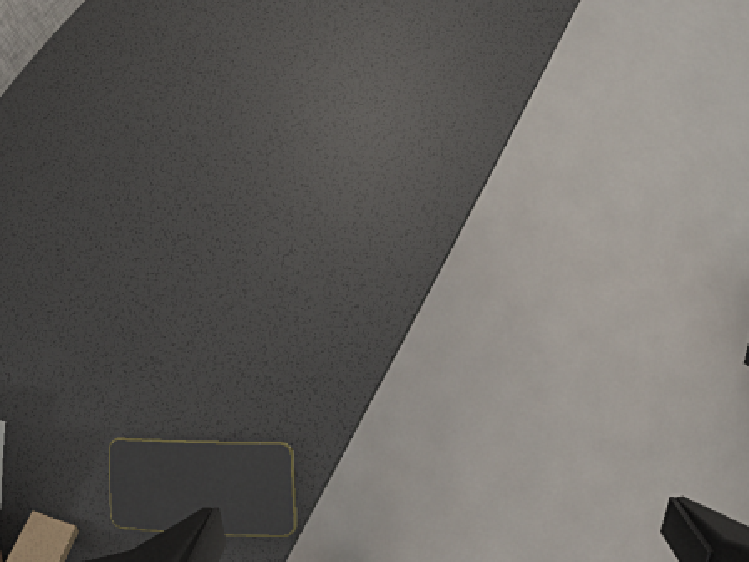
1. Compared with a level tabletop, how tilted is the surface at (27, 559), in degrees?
41
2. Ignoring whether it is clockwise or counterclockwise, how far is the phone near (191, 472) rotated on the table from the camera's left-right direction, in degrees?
2
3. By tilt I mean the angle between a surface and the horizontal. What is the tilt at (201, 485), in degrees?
0
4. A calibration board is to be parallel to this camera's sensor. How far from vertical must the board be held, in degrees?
73
